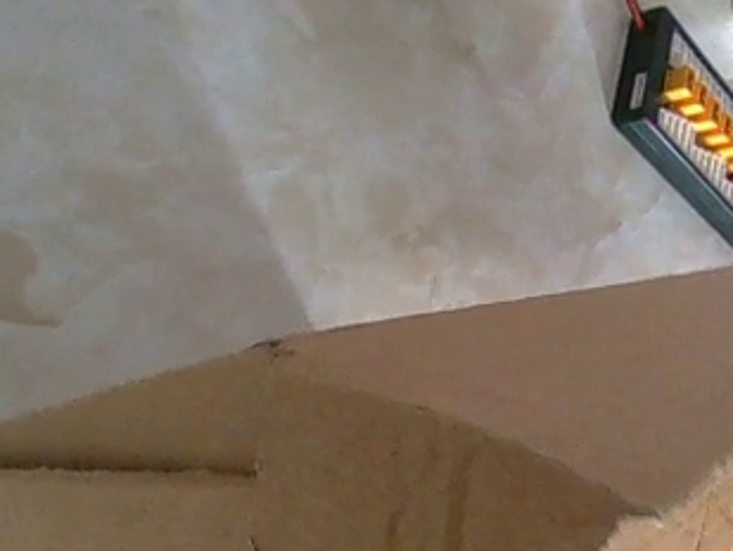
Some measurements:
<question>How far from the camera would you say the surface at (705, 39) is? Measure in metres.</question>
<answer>0.53 m</answer>
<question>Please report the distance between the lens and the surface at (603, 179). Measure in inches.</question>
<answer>17 in</answer>
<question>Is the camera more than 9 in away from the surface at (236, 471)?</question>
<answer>No</answer>
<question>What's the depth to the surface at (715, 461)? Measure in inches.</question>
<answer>3 in</answer>
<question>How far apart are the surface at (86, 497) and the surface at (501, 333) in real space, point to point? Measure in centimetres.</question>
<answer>7 cm</answer>
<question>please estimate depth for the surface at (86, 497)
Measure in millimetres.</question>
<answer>135 mm</answer>
